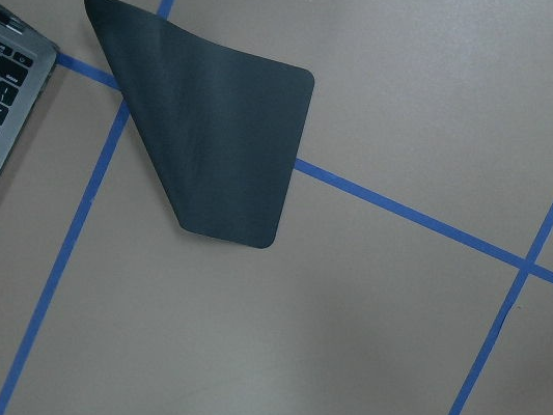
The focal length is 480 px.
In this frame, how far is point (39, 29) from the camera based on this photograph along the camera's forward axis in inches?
16.79

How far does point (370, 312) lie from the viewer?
1.453 feet

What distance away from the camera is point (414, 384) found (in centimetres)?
44.8

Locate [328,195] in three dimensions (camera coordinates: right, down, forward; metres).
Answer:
(0.047, -0.011, 0.435)

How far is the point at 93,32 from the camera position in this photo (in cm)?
42.7

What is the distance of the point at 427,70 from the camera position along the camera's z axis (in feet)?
1.398

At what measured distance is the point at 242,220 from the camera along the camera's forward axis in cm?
43.2

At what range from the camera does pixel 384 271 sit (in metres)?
0.440

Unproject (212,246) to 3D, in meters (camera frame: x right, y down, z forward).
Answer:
(-0.059, 0.036, 0.440)

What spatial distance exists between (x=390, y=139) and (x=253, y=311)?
202mm

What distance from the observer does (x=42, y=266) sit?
44.0 centimetres

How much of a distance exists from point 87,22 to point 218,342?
1.011ft

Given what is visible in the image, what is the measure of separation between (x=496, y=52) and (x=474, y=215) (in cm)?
14.8

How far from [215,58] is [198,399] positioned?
0.313m

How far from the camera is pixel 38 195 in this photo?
436 mm

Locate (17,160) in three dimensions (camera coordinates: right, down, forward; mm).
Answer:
(-229, -42, 434)

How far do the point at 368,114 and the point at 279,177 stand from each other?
0.098 metres

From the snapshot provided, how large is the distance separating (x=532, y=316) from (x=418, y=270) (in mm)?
120
